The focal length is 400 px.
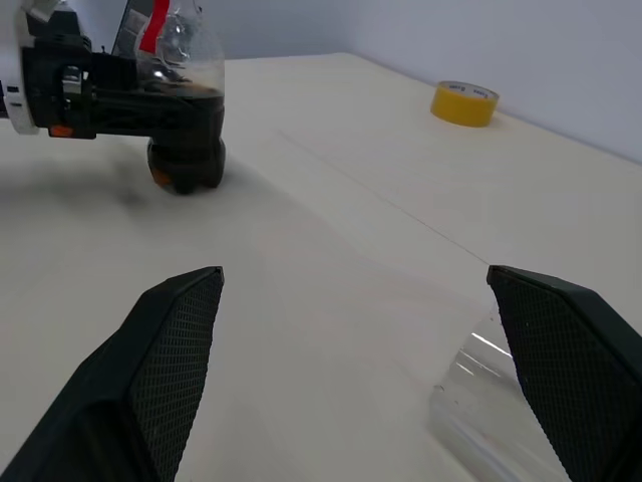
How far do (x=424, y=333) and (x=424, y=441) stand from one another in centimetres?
6.4

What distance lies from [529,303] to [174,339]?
7.3 cm

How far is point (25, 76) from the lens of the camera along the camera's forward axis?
0.221 meters

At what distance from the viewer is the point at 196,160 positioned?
0.300 m

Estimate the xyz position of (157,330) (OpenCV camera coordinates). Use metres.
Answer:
(-0.027, 0.015, 0.067)

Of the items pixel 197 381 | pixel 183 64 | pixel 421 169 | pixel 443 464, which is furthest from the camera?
pixel 421 169

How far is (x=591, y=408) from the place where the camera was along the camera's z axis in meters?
0.066

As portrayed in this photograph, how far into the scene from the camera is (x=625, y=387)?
6.0 cm

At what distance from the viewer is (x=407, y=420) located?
188mm

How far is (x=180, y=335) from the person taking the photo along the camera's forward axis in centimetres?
7.4

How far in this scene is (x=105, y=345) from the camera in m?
0.065

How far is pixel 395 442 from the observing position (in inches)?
7.07

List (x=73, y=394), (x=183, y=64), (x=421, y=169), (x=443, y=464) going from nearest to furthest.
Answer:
(x=73, y=394), (x=443, y=464), (x=183, y=64), (x=421, y=169)

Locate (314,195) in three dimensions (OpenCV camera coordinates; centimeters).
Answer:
(-0.2, -4.0, 34.3)

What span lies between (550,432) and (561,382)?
0.44 inches

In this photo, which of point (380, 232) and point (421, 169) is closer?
point (380, 232)

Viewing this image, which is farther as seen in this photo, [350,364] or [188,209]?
[188,209]

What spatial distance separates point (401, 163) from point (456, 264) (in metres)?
0.165

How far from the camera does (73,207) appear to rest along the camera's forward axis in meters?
0.283

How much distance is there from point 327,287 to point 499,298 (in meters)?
0.160

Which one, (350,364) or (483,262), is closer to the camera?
(350,364)

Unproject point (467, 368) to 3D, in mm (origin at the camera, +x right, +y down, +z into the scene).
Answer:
(82, 68, 214)
